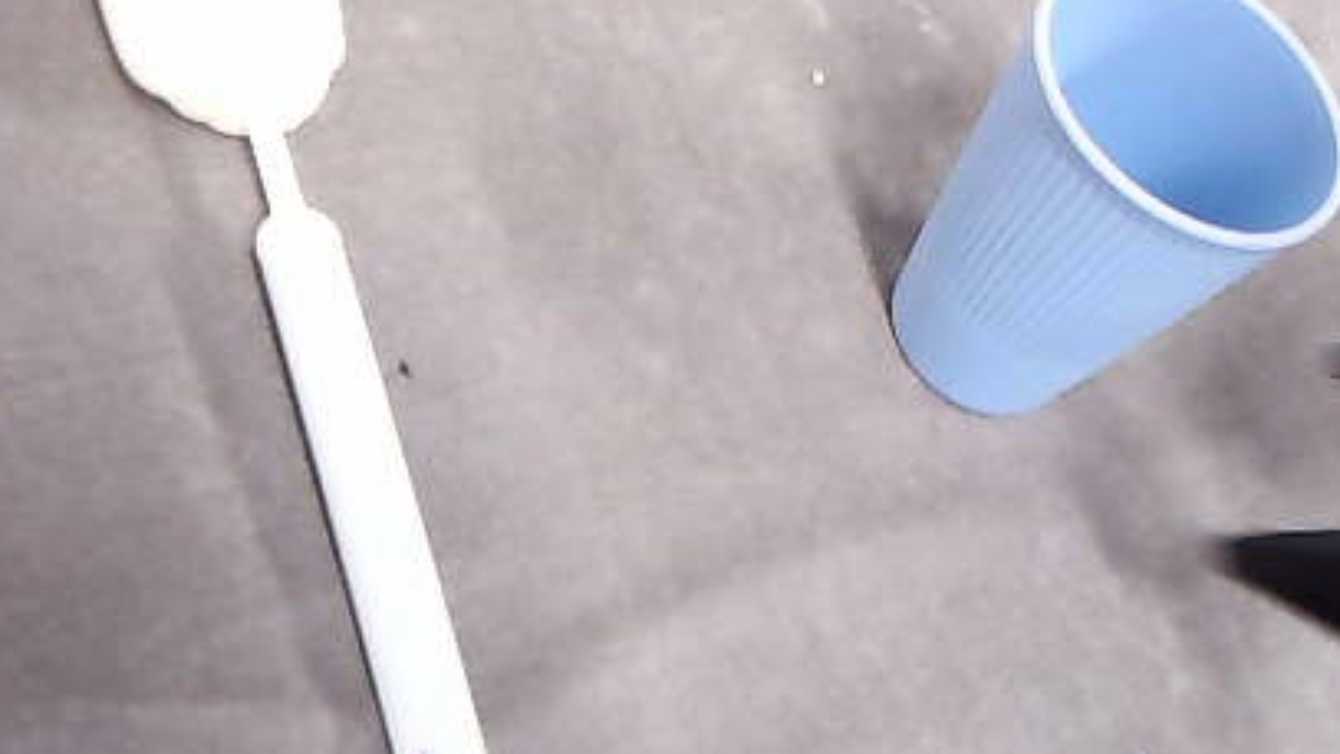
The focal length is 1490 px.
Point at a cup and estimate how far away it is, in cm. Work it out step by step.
Pixel: (1157, 146)
Endpoints: (972, 130), (1250, 272)
Apparent size = sqrt((1250 - 972)**2 + (272 - 130)**2) = 312 px
Actual size ~ 7.3 cm
Distance from the camera = focal length * actual size / apparent size = 1490 * 7.3 / 312 = 34.9 cm
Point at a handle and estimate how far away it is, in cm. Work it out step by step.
Pixel: (380, 541)
Endpoints: (342, 575), (428, 552)
Apparent size = sqrt((428 - 342)**2 + (575 - 552)**2) = 89 px
Actual size ~ 1.9 cm
Distance from the camera = focal length * actual size / apparent size = 1490 * 1.9 / 89 = 31.8 cm
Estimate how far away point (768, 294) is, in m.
0.42
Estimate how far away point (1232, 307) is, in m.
0.48
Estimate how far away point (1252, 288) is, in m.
0.49
